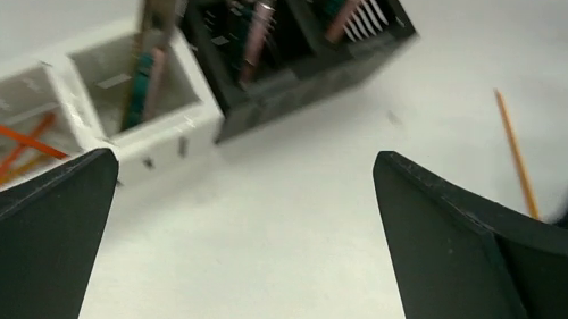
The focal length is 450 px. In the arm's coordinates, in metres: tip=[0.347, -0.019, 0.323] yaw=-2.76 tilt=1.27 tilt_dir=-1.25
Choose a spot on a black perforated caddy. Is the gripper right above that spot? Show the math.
Black perforated caddy: at (277, 84)
Spot straight below the gripper: (197, 240)
Gap right in the image ≈ 0.049 m
Gap up in the image ≈ 0.110 m
Image right, in the arm's axes = (cos(yaw), sin(yaw)) = (cos(-2.76), sin(-2.76)) = (-0.928, -0.372)
Image up, in the arm's axes = (-sin(yaw), cos(yaw)) = (0.372, -0.928)
Move = gap right × image right + gap up × image up = 0.049 × (-0.928, -0.372) + 0.110 × (0.372, -0.928) = (-0.005, -0.120) m
Target = tip + move = (0.347, -0.019) + (-0.005, -0.120) = (0.342, -0.139) m
Distance to move = √((-0.005)² + (-0.120)²) = 0.120 m
Lined up (within 0.02 m)? 0.120 ≥ 0.02, so no
